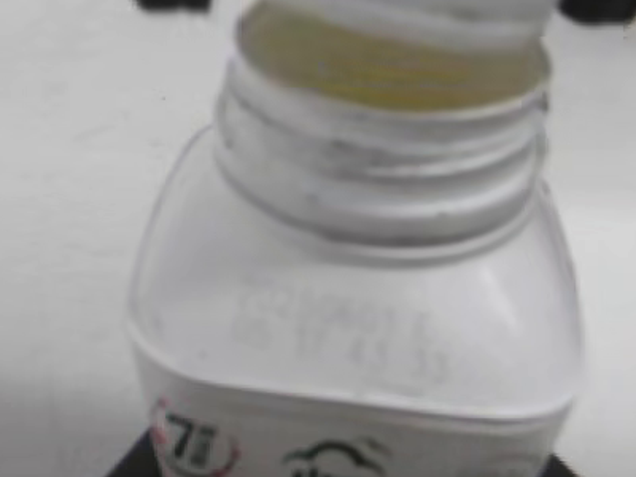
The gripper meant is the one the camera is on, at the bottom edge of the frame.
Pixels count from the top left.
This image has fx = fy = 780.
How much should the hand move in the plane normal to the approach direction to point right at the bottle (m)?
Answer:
right: 0.002, up: 0.038
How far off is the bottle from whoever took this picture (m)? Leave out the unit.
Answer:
0.080
